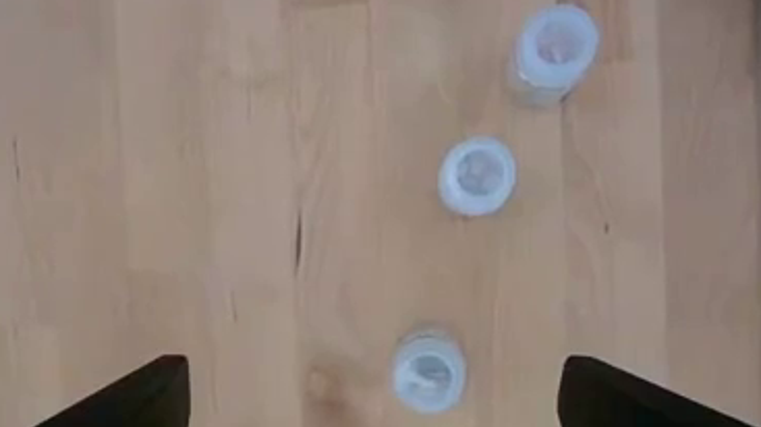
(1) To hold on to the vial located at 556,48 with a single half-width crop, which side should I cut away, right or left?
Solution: Left
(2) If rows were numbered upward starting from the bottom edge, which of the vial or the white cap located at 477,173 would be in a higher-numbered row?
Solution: The vial
